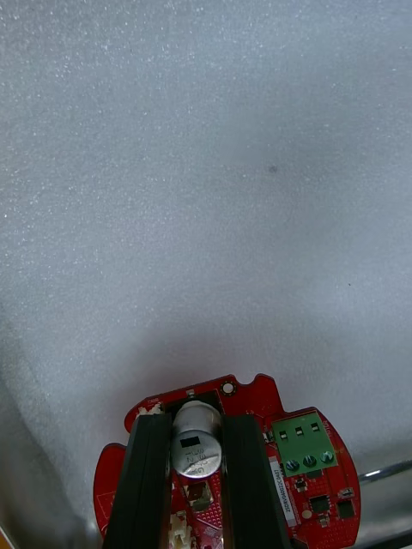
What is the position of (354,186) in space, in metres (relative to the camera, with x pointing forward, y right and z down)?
(0.115, 0.054, -0.027)

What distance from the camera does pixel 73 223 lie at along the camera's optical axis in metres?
0.103

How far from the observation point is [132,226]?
0.350 feet

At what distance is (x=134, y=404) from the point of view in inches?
5.08

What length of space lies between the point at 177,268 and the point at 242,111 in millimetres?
53

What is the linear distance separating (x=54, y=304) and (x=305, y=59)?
10.9 cm

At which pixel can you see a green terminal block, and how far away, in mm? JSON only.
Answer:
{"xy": [301, 442], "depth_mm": 103}

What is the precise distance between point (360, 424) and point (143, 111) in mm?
159

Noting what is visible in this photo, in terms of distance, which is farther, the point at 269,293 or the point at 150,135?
the point at 269,293

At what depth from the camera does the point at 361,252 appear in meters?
0.124

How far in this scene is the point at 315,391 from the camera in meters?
0.143

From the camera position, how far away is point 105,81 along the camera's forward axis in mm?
93

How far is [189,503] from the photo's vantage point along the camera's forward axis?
0.099 metres

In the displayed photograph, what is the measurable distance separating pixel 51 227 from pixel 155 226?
0.104 feet

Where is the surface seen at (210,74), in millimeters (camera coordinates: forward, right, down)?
(96, 4, -55)

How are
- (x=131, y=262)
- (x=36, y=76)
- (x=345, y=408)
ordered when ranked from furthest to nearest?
(x=345, y=408) > (x=131, y=262) > (x=36, y=76)

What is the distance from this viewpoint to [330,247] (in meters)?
0.121
